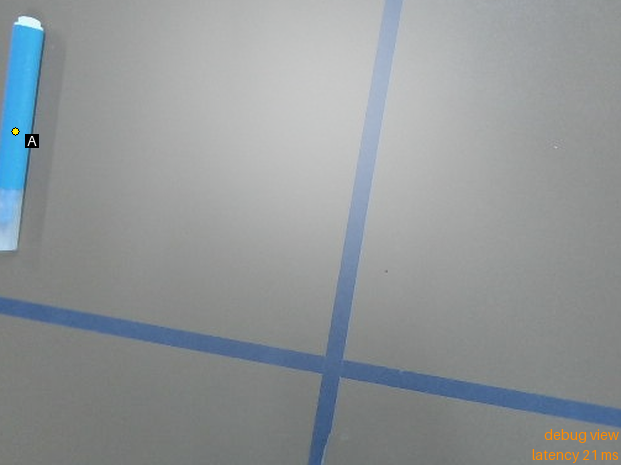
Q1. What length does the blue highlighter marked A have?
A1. 13.4cm

